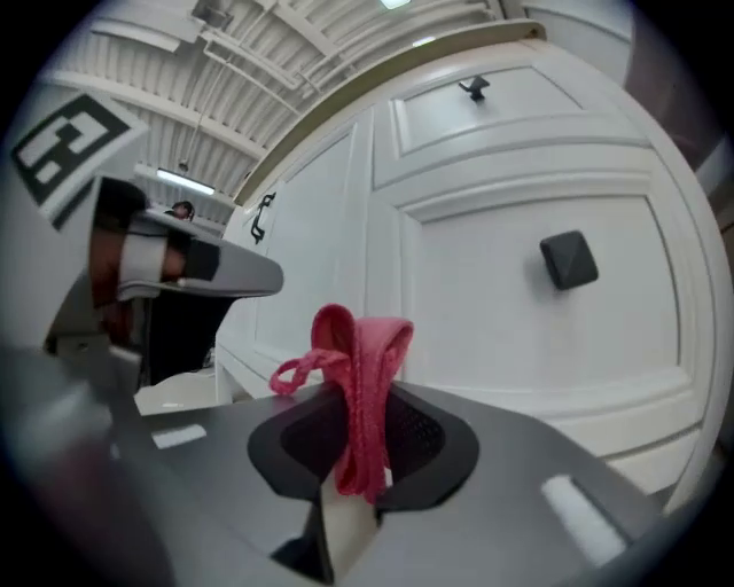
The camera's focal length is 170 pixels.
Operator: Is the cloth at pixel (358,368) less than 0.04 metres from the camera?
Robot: nope
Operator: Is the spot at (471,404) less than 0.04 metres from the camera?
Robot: nope
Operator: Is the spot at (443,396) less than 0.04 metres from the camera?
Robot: nope
